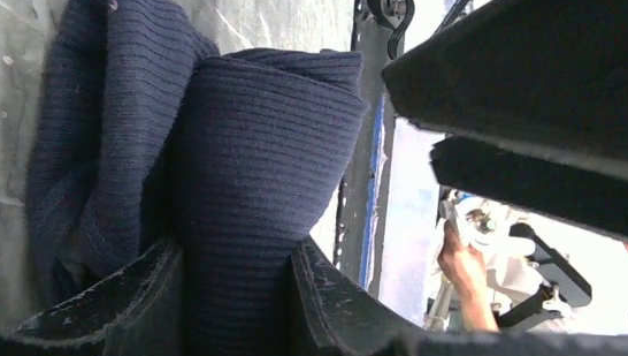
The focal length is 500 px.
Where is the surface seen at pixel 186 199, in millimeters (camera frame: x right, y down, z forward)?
(-29, 5, 112)

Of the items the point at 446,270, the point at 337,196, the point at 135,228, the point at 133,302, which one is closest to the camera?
the point at 133,302

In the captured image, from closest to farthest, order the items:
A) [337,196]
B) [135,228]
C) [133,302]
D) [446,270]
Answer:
1. [133,302]
2. [135,228]
3. [337,196]
4. [446,270]

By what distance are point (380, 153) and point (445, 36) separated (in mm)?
271

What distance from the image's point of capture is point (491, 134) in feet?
0.305

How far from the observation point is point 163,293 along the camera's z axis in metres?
0.090

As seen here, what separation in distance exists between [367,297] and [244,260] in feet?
0.106

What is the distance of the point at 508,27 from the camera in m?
0.093

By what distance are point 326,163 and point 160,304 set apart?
5.4cm

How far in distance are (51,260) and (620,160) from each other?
0.105m

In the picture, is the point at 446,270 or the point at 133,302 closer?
the point at 133,302

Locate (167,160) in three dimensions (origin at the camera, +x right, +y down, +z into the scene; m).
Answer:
(-0.034, -0.004, 0.112)

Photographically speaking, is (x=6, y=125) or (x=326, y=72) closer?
(x=6, y=125)

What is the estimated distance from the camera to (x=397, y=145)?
0.427 m

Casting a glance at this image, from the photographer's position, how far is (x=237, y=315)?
0.364 ft

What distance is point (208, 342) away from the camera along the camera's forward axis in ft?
0.365

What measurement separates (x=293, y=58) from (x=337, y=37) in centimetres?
16.1

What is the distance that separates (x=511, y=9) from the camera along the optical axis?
0.306 ft

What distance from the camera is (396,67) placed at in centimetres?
10.3

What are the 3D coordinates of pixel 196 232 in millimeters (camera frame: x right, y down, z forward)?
(-27, 12, 111)

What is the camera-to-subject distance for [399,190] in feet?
1.543

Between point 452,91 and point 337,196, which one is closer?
point 452,91
